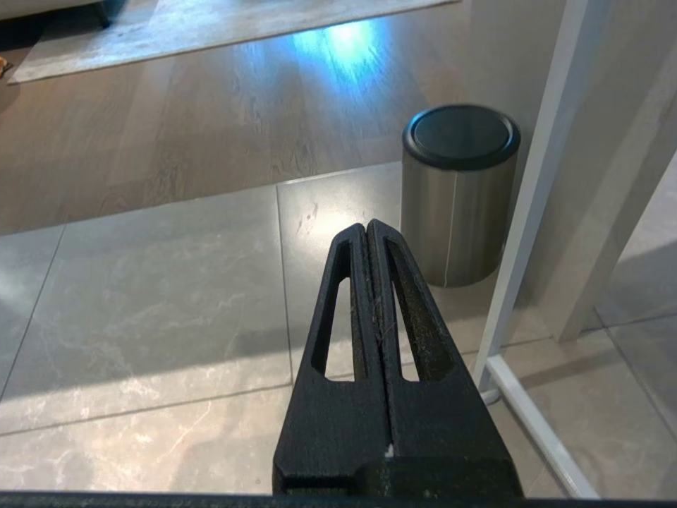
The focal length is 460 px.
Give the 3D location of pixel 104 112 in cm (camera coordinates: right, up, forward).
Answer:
(-85.1, 51.4, 162.4)

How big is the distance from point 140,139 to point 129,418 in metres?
0.973

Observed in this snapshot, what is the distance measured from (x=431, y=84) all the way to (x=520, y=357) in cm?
101.6

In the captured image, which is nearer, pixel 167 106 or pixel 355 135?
pixel 355 135

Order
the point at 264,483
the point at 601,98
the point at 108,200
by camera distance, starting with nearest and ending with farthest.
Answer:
the point at 601,98
the point at 264,483
the point at 108,200

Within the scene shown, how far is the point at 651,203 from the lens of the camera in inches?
41.94

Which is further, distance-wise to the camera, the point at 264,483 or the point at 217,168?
the point at 217,168

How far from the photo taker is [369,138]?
1.348 m

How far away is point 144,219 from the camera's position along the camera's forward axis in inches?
47.61

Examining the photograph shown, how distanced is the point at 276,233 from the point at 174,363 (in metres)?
0.390

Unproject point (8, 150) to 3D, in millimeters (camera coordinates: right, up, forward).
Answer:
(-1135, 355, 1522)

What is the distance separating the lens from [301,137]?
4.560 feet

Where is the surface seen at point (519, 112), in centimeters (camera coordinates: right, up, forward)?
(32.8, 25.6, 82.1)

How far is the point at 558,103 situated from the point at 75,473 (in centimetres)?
92.2

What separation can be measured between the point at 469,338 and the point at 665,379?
1.106ft

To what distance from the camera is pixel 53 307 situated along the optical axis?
3.410 ft

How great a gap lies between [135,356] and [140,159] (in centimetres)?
72.4

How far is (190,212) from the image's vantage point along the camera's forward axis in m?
1.210

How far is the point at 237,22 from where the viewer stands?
2052 millimetres

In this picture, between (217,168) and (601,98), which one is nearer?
(601,98)

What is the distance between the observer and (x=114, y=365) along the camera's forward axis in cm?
92.2

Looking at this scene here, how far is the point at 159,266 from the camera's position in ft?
3.585

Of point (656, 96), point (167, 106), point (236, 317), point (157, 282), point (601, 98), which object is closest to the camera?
point (656, 96)
